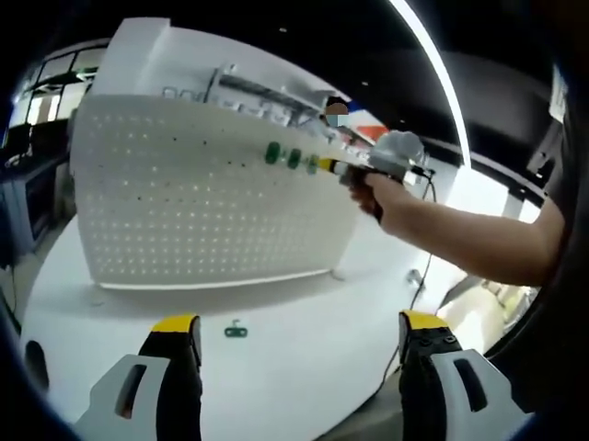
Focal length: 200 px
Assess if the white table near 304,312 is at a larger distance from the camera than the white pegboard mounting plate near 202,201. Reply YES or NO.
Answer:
YES
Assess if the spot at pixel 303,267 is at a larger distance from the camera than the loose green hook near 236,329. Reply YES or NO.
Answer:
YES
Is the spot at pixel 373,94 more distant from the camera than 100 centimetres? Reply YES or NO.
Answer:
YES
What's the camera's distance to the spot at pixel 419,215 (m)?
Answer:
roughly 0.196 metres
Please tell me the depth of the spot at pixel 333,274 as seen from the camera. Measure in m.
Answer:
roughly 0.635 metres
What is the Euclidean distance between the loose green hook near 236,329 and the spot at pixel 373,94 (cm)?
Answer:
roughly 379.8 centimetres
